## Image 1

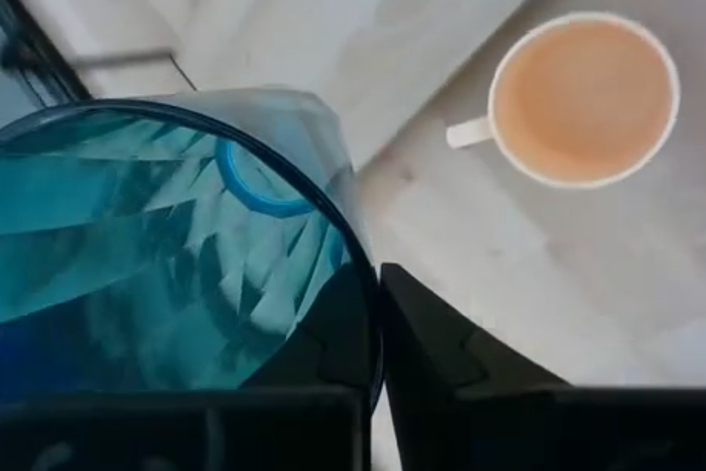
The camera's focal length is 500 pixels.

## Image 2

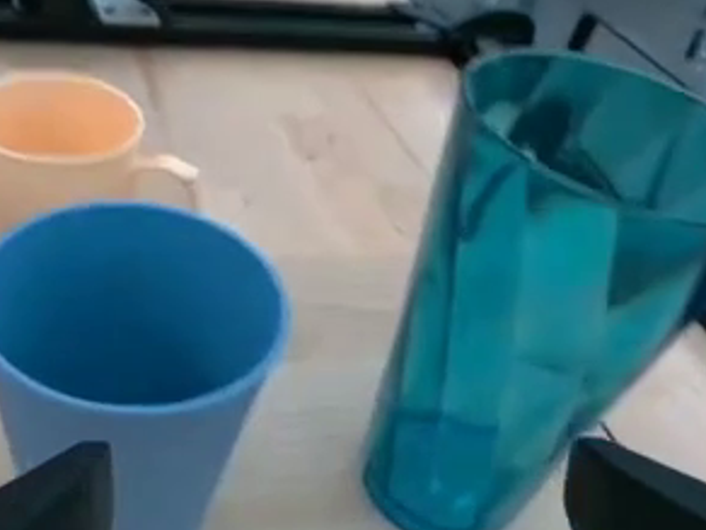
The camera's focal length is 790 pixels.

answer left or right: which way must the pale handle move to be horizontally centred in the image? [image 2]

right

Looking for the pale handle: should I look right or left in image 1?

right

